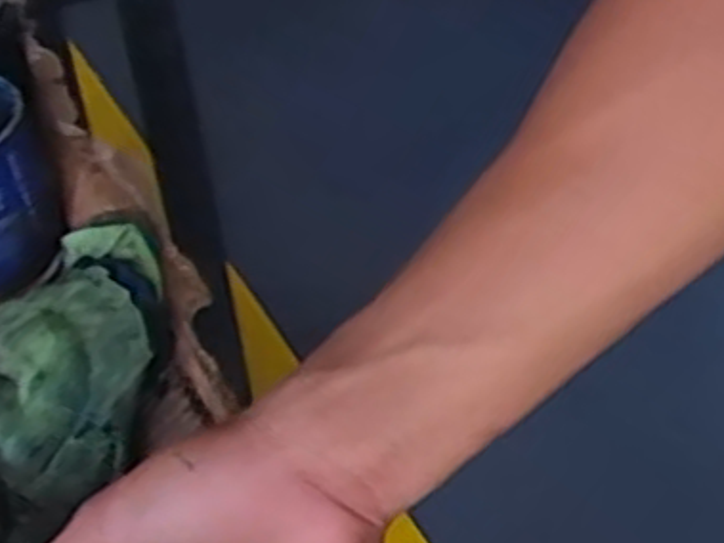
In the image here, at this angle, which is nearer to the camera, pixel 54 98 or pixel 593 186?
pixel 593 186

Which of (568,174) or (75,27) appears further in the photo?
(75,27)

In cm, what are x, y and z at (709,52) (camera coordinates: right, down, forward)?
(10.8, -6.8, 35.3)

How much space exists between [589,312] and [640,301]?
1.9 centimetres

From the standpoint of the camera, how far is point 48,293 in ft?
1.882

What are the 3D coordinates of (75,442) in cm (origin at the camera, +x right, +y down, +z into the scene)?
(-13.3, 8.0, 53.2)

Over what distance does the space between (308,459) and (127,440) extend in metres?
0.190

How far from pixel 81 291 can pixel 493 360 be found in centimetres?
27.2

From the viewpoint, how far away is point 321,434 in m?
0.369

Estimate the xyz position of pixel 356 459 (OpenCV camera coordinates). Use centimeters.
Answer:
(-0.2, 6.0, 36.6)

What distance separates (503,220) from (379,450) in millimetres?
84

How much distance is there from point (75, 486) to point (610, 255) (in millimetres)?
286

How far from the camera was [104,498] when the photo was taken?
390 millimetres

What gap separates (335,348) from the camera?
385mm

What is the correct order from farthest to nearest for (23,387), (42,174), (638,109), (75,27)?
(75,27), (42,174), (23,387), (638,109)

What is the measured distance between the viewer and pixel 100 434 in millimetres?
532

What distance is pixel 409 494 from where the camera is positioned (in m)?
0.369

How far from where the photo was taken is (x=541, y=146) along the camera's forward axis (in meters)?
0.371

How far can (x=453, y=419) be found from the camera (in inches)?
14.46

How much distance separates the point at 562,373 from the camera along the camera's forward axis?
1.234 ft

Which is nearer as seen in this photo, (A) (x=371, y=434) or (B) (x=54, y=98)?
(A) (x=371, y=434)

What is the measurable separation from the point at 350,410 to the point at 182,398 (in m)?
0.186

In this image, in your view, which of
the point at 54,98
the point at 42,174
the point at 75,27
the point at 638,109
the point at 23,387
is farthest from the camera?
the point at 75,27
